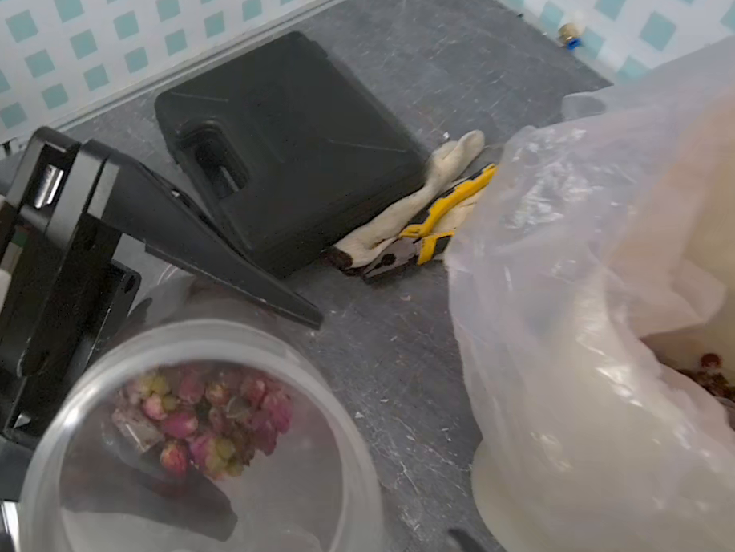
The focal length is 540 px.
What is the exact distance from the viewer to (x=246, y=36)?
715mm

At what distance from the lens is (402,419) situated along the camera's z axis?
459 millimetres

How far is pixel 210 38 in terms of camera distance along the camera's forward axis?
0.739 m

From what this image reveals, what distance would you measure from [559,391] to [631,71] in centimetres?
60.0

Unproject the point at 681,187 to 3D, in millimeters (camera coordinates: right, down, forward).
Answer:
(113, -31, 240)

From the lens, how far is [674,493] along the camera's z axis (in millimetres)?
193

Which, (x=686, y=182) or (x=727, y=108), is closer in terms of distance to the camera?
(x=686, y=182)

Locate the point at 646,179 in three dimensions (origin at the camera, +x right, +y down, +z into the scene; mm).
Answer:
(97, -33, 231)

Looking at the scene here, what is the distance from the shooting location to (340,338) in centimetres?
48.9

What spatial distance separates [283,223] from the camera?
466 millimetres

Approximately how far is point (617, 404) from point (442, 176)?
380mm

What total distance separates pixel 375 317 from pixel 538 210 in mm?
280

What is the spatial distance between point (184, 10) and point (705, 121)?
2.068 feet

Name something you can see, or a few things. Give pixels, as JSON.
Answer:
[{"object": "clear lidless jar", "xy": [196, 520]}]

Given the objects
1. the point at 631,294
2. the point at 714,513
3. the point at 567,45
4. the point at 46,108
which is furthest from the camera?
the point at 567,45

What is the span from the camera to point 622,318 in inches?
8.07

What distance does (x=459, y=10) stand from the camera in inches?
28.90

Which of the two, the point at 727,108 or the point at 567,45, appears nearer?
the point at 727,108
